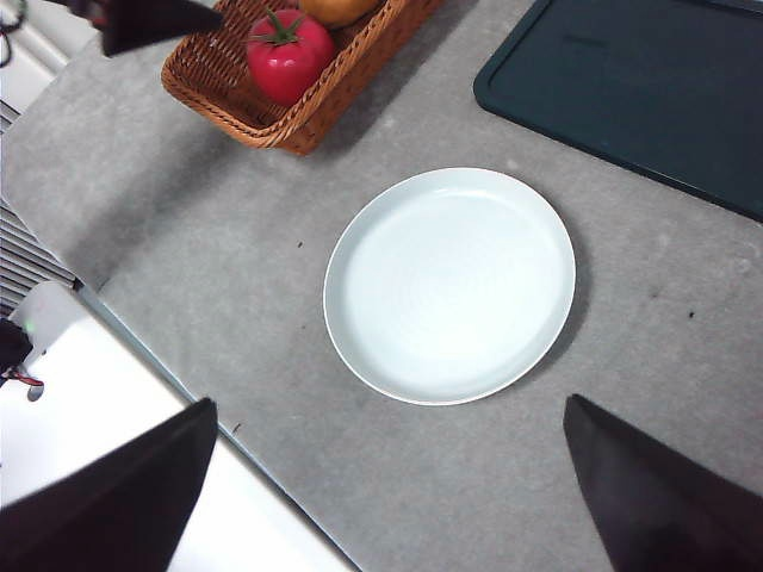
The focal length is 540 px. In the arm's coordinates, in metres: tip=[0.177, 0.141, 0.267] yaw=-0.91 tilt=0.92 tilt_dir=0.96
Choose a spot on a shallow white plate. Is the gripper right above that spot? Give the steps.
Shallow white plate: pixel (448, 288)
Where the gripper would land: (535, 513)
Error right in the picture ≈ -0.042 m
Error up in the picture ≈ 0.152 m
Picture right, in the arm's axes = (cos(yaw), sin(yaw)) = (cos(-0.91), sin(-0.91)) = (0.614, -0.790)
Picture up, in the arm's axes = (-sin(yaw), cos(yaw)) = (0.790, 0.614)
Move = error right · picture right + error up · picture up = -0.042 · (0.614, -0.790) + 0.152 · (0.790, 0.614) = (0.094, 0.127) m
Target = tip + move = (0.177, 0.141) + (0.094, 0.127) = (0.271, 0.268) m
Length of the move = √(0.094² + 0.127²) = 0.158 m
Lined up (within 0.02 m)? 0.158 ≥ 0.02, so no
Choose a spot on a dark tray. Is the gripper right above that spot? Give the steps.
Dark tray: pixel (647, 84)
Where the gripper would land: (535, 513)
Error right in the picture ≈ 0.120 m
Error up in the picture ≈ 0.293 m
Picture right, in the arm's axes = (cos(yaw), sin(yaw)) = (cos(-0.91), sin(-0.91)) = (0.614, -0.790)
Picture up, in the arm's axes = (-sin(yaw), cos(yaw)) = (0.790, 0.614)
Move = error right · picture right + error up · picture up = 0.120 · (0.614, -0.790) + 0.293 · (0.790, 0.614) = (0.305, 0.085) m
Target = tip + move = (0.177, 0.141) + (0.305, 0.085) = (0.482, 0.226) m
Length of the move = √(0.305² + 0.085²) = 0.317 m
Lined up (within 0.02 m)? 0.317 ≥ 0.02, so no
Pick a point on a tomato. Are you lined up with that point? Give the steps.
Tomato: pixel (290, 48)
Where the gripper would land: (535, 513)
Error right in the picture ≈ -0.150 m
Error up in the picture ≈ 0.364 m
Picture right, in the arm's axes = (cos(yaw), sin(yaw)) = (cos(-0.91), sin(-0.91)) = (0.614, -0.790)
Picture up, in the arm's axes = (-sin(yaw), cos(yaw)) = (0.790, 0.614)
Move = error right · picture right + error up · picture up = -0.150 · (0.614, -0.790) + 0.364 · (0.790, 0.614) = (0.195, 0.342) m
Target = tip + move = (0.177, 0.141) + (0.195, 0.342) = (0.372, 0.483) m
Length of the move = √(0.195² + 0.342²) = 0.394 m
Lined up (within 0.02 m)? 0.394 ≥ 0.02, so no
